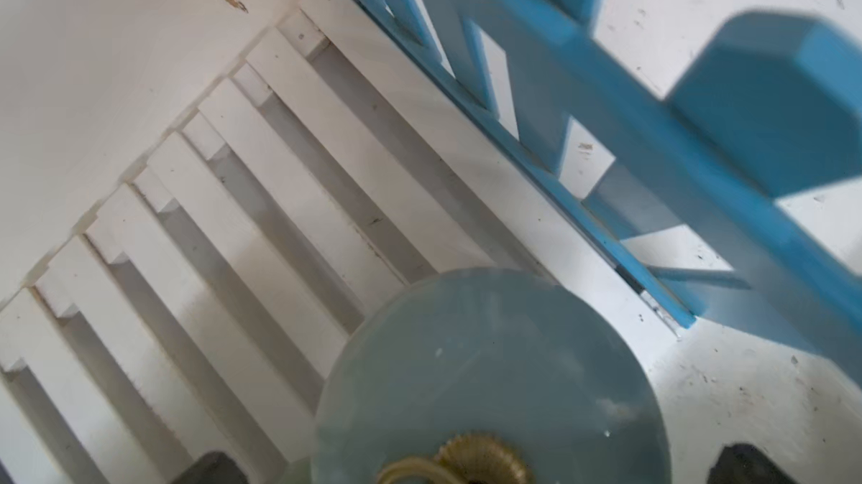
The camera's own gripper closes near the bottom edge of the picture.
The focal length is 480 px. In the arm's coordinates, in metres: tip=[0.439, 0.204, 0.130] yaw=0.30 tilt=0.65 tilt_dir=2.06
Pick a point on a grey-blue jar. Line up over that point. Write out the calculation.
Grey-blue jar: at (500, 352)
Going straight down, the gripper lands at: (472, 482)
Error right in the image: about 0.005 m
Error up in the image: about 0.023 m
Image right, in the arm's axes = (cos(yaw), sin(yaw)) = (cos(0.30), sin(0.30)) = (0.955, 0.296)
Image up, in the arm's axes = (-sin(yaw), cos(yaw)) = (-0.296, 0.955)
Move = error right * image right + error up * image up = 0.005 * (0.955, 0.296) + 0.023 * (-0.296, 0.955) = (-0.002, 0.023) m
Target = tip + move = (0.439, 0.204) + (-0.002, 0.023) = (0.437, 0.227) m
Length of the move = sqrt((-0.002)^2 + 0.023^2) = 0.023 m
Already lined up (within 0.02 m)? 0.023 >= 0.02, so no
